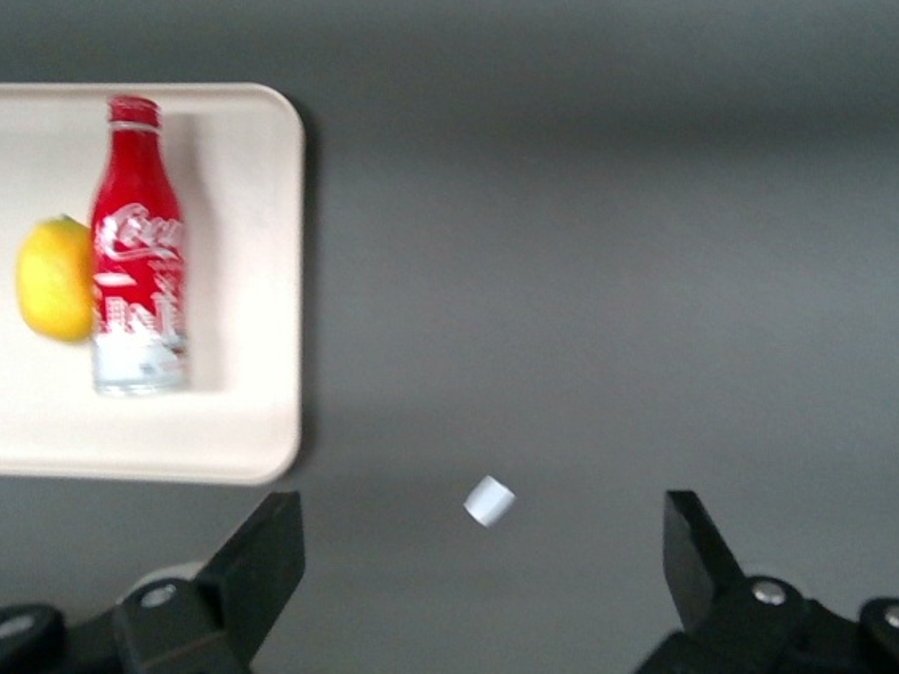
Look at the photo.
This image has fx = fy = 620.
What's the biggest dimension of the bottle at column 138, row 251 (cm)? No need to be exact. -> 18 cm.
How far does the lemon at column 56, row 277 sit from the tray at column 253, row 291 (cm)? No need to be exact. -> 11 cm.
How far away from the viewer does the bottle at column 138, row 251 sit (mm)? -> 370 mm.
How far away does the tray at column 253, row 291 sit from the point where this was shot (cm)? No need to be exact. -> 41 cm.
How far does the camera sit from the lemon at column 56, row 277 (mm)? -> 372 mm.
